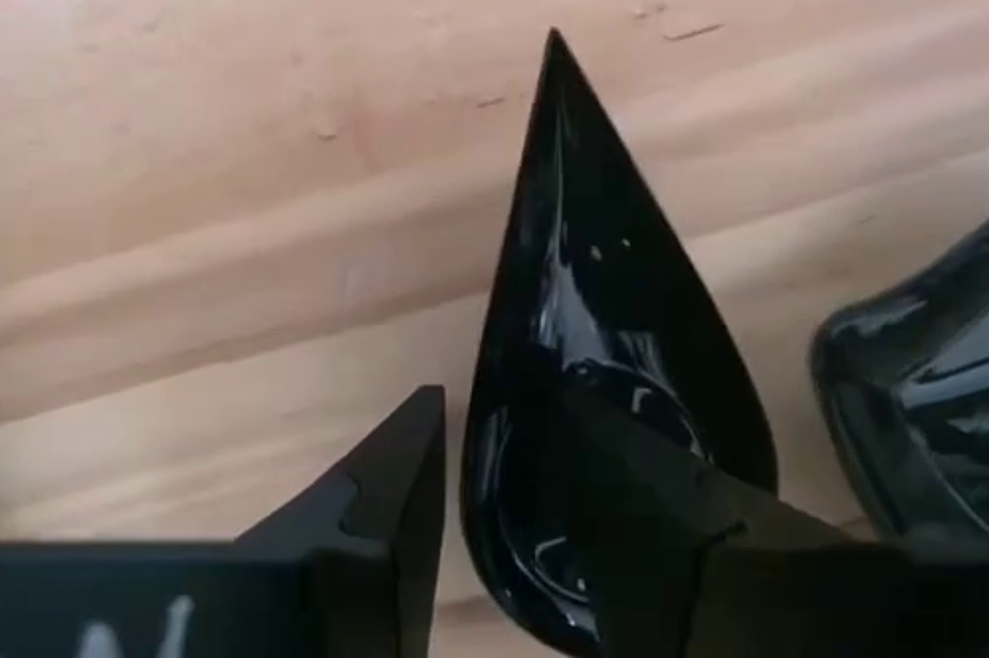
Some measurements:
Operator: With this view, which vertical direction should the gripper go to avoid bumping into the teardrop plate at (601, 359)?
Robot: down
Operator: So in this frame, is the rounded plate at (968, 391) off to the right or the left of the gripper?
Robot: right
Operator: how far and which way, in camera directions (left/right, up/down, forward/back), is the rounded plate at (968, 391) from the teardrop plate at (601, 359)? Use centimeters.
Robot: right by 4.9 centimeters, down by 0.4 centimeters and back by 0.6 centimeters
